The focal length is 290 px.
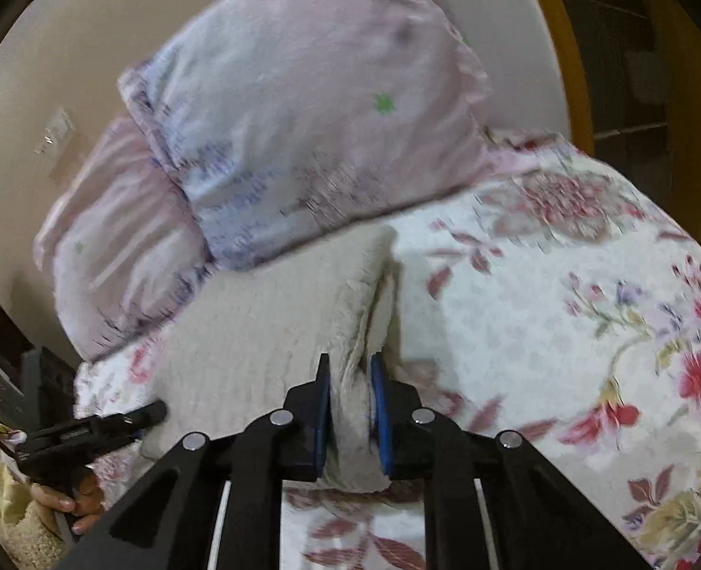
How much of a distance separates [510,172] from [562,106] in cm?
25.7

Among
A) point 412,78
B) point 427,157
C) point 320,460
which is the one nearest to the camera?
point 320,460

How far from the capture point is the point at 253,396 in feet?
0.552

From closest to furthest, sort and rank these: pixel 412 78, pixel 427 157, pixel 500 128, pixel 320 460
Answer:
pixel 320 460 < pixel 412 78 < pixel 427 157 < pixel 500 128

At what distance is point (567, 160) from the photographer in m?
0.273

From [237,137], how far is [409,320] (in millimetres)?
277

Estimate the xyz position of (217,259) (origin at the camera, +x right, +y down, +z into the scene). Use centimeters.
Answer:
(-20.1, -3.9, 40.5)

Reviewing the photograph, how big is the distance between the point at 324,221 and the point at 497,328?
0.246 m

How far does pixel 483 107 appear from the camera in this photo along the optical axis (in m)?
0.299

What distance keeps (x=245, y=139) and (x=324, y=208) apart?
129mm

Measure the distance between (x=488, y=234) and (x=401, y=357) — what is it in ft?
0.483

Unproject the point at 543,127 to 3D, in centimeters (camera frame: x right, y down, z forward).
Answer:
(33.8, -28.0, 37.0)

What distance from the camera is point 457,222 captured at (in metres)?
0.282

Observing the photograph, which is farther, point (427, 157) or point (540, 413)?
point (427, 157)

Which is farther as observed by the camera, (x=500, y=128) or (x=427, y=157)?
(x=500, y=128)

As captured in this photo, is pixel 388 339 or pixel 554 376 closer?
pixel 554 376

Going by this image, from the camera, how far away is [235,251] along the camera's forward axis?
377 mm

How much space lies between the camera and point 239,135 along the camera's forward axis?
0.288 m

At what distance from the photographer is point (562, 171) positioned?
0.868 feet

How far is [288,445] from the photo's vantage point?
2.76 inches

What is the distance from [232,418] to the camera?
0.538ft

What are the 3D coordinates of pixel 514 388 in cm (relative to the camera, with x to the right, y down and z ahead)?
(9.6, 6.0, 14.3)

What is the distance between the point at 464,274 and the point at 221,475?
0.221 metres
